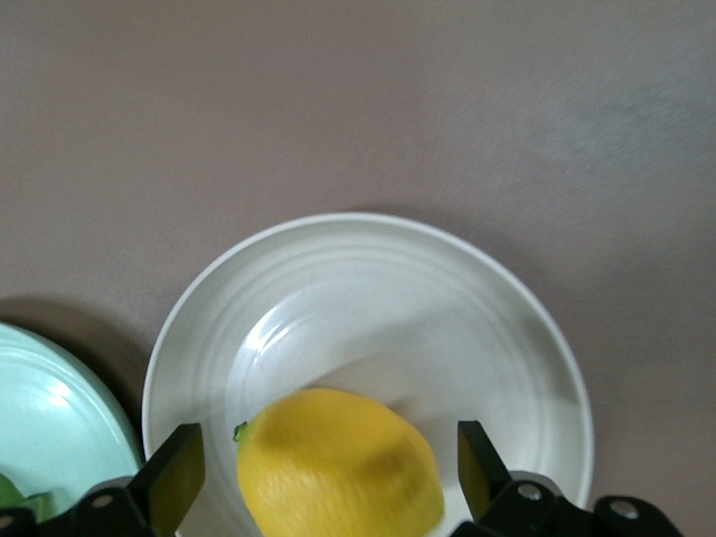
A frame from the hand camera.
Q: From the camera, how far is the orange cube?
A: No orange cube in view, so I can't say.
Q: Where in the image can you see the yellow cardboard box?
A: I'd need a view that shows the yellow cardboard box, and this one doesn't.
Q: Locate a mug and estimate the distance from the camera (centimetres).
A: I can't find the mug in this picture.
Q: Find the yellow lemon and give the pixel.
A: (336, 465)
